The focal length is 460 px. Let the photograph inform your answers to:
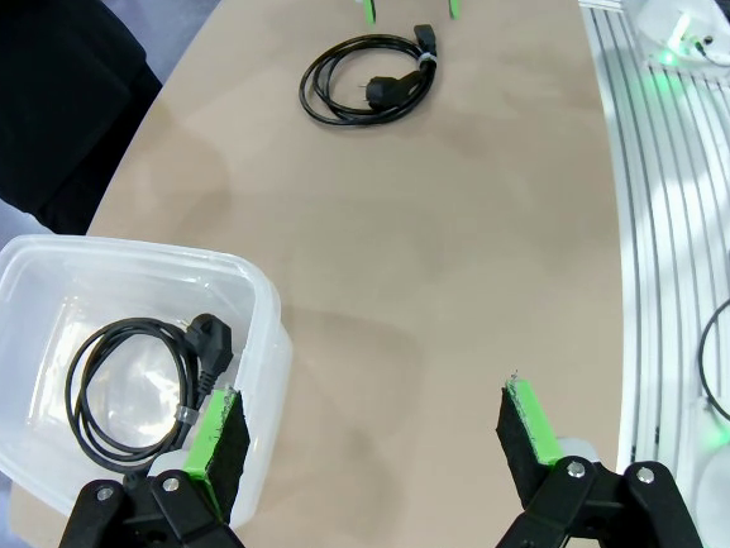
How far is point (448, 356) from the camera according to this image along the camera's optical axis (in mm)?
367

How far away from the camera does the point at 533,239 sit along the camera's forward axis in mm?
398

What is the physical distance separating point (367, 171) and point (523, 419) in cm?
37.8

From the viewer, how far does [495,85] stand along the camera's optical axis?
0.49 m

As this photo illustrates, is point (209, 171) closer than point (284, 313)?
No

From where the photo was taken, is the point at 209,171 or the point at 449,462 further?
the point at 209,171

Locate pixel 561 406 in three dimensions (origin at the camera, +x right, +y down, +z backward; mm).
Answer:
(156, 105, -332)

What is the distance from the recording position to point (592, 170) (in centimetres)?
41.8

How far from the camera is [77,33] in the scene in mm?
534

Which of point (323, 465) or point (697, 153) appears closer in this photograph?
point (323, 465)

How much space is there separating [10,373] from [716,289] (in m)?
0.84

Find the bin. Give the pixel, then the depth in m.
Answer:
(162, 255), 0.323 m

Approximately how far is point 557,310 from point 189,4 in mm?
2491

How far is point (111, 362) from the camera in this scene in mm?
408

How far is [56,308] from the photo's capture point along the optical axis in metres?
0.43

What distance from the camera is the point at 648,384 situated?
45.3 cm

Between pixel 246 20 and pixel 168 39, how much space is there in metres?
1.97

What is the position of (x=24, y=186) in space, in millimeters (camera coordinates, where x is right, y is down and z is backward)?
(-529, -137, -566)
